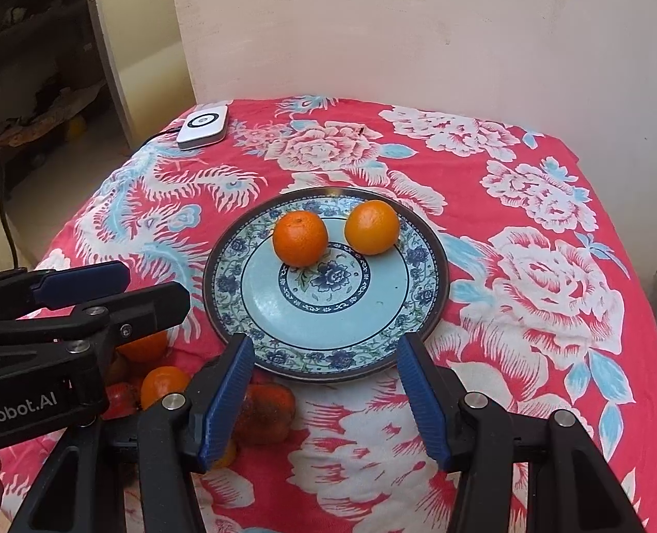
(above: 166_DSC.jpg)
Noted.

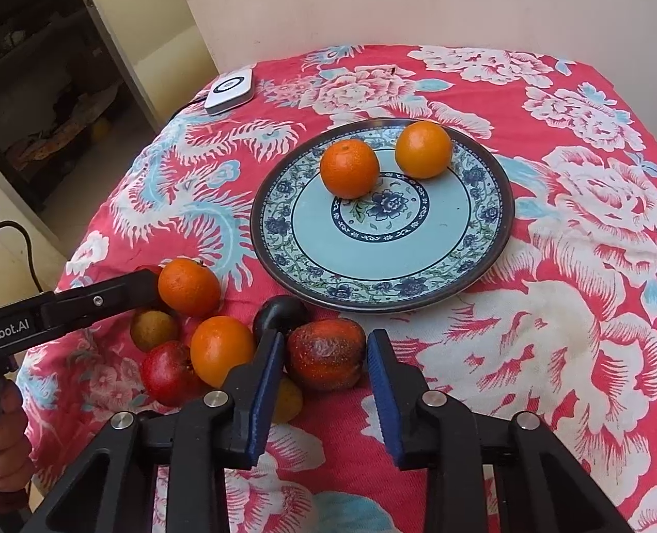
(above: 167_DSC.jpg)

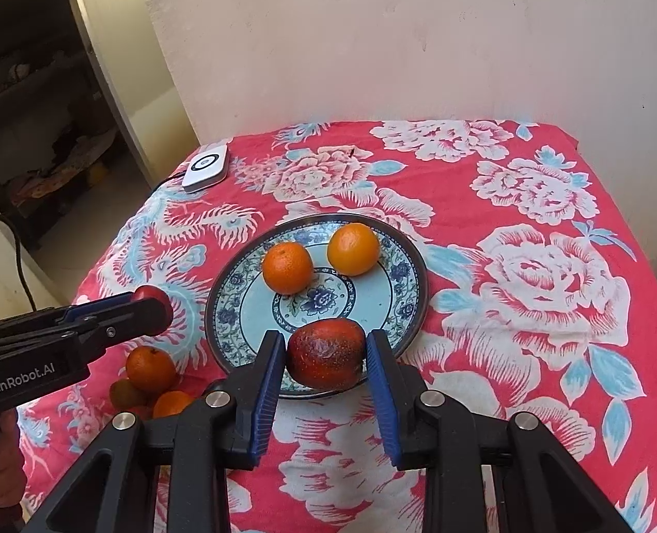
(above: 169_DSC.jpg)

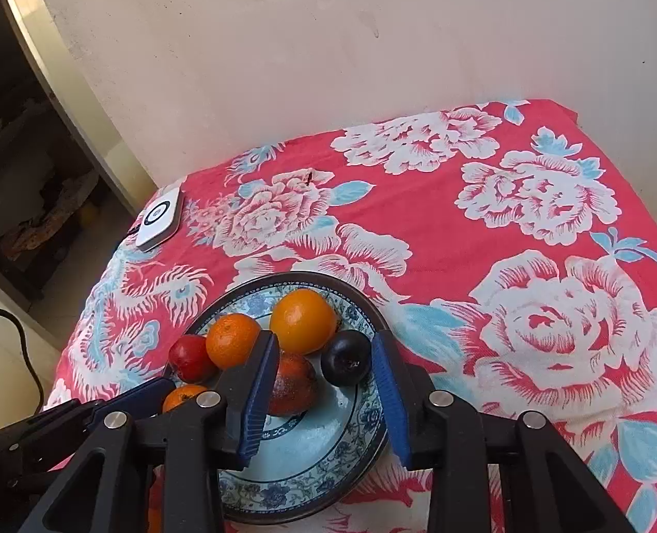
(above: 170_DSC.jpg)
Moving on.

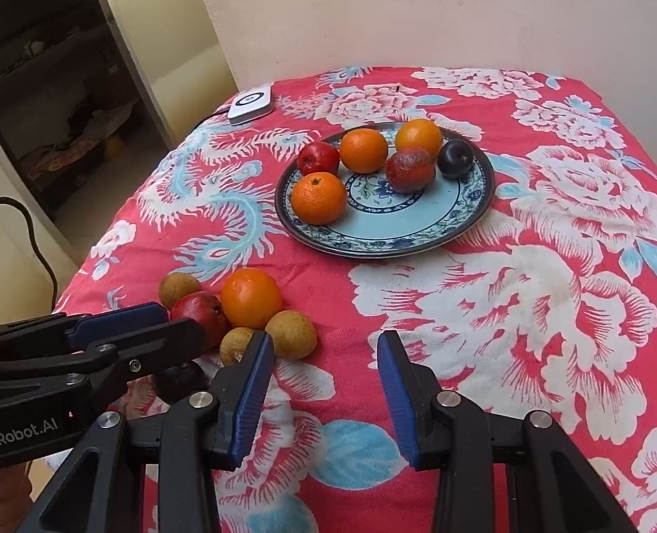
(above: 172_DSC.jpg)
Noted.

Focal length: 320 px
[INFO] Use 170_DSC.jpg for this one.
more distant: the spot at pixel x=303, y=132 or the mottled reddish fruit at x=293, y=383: spot at pixel x=303, y=132
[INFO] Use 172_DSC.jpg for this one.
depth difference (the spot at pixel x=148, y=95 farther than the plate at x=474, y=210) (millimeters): 988
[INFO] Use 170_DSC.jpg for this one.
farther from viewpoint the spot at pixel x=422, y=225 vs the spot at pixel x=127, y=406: spot at pixel x=422, y=225
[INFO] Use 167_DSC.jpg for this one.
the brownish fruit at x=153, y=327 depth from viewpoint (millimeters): 146
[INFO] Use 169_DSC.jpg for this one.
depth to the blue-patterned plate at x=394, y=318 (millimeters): 184
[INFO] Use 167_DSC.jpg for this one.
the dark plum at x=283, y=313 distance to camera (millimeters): 134
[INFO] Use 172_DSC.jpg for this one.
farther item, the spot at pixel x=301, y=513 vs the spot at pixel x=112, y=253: spot at pixel x=112, y=253
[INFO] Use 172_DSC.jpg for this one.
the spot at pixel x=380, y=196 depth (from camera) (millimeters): 206
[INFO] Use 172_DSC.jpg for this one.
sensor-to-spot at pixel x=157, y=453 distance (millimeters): 63
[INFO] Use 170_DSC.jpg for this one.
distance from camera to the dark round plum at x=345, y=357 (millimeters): 140
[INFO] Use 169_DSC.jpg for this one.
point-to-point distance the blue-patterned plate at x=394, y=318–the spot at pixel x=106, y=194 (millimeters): 2603
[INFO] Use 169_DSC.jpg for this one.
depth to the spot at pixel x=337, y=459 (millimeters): 139
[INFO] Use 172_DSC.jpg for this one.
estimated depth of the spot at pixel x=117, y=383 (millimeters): 88
